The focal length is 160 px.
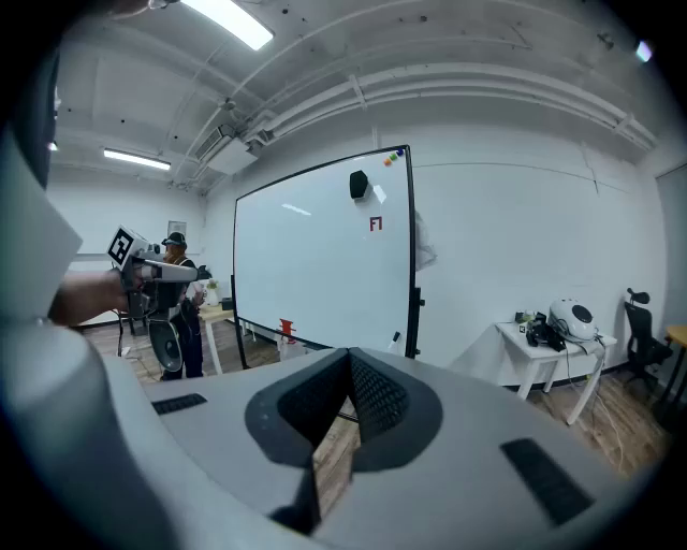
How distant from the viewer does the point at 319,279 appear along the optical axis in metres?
0.754

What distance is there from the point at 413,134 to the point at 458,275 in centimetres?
149.8

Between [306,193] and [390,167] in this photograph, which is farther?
[306,193]

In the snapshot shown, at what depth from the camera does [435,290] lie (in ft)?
4.458

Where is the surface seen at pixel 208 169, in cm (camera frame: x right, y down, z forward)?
(-297.5, -221.8, 251.4)

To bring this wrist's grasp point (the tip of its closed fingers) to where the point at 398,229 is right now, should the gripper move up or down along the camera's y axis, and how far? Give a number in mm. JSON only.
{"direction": "up", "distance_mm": 215}

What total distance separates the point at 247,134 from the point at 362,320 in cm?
268.2

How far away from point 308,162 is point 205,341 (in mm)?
3275

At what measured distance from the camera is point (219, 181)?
9.459 feet

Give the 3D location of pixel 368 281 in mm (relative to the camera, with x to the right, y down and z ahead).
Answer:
(91, 42, 655)

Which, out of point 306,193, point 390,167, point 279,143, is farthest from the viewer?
point 279,143

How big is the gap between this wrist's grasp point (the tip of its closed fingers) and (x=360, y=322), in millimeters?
597

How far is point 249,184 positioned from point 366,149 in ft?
6.996

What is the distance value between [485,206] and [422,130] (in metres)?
1.017

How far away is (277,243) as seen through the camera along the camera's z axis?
865mm

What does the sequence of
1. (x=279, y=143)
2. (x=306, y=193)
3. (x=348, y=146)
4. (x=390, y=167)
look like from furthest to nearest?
(x=279, y=143)
(x=348, y=146)
(x=306, y=193)
(x=390, y=167)

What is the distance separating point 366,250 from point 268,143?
231.5 centimetres

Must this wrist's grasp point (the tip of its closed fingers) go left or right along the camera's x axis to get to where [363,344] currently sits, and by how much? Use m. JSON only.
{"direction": "right", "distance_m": 0.081}

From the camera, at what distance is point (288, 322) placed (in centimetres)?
85.6

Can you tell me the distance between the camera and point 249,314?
40.11 inches

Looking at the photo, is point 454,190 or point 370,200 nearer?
point 370,200

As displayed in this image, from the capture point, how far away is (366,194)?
638mm

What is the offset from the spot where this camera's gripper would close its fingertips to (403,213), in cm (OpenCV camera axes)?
(22.4, -27.7, 47.6)

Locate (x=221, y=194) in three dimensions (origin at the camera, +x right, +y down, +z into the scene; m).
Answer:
(-2.788, -1.717, 2.893)

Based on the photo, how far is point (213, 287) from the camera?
5.111ft

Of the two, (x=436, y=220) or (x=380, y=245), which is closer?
(x=380, y=245)

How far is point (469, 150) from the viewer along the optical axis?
1100mm
